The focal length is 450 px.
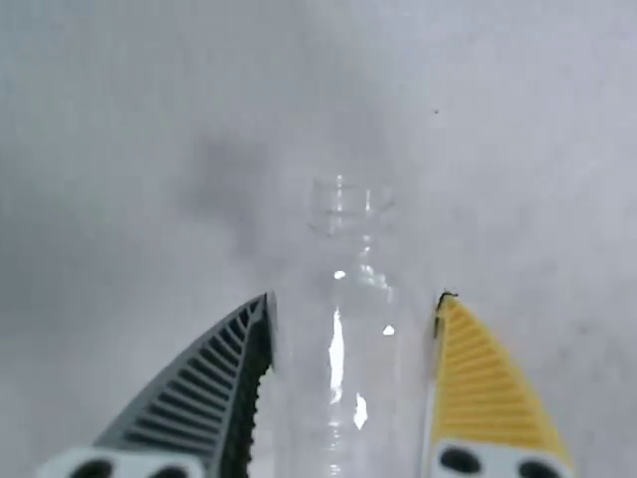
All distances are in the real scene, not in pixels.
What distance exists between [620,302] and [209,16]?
0.528 feet

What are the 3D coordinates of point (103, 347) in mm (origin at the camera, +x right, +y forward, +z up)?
(-72, 149, -35)

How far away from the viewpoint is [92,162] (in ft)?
0.45

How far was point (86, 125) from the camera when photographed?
13.4cm

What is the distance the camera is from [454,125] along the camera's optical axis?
13.9 centimetres

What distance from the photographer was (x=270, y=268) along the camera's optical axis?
14.5 centimetres

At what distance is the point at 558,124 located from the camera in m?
0.14

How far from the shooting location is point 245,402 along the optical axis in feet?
0.31

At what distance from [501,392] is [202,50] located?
0.389 ft

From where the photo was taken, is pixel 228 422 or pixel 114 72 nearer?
pixel 228 422

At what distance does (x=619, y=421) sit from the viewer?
0.17 metres

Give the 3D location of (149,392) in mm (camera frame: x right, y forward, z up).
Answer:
(-34, 90, -30)

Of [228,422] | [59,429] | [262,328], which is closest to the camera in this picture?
[228,422]

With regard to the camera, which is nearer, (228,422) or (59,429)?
(228,422)

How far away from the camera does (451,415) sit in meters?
0.09

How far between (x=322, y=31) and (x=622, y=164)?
0.338 ft
